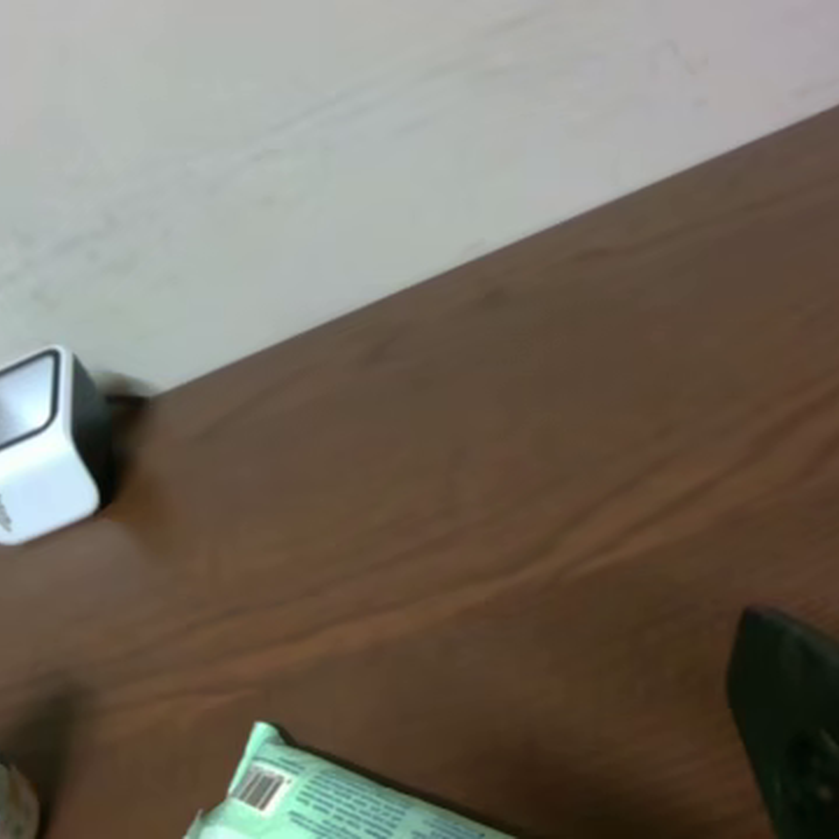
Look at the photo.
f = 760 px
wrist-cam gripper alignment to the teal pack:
11 mm to the left; 148 mm down
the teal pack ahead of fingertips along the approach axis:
102 mm
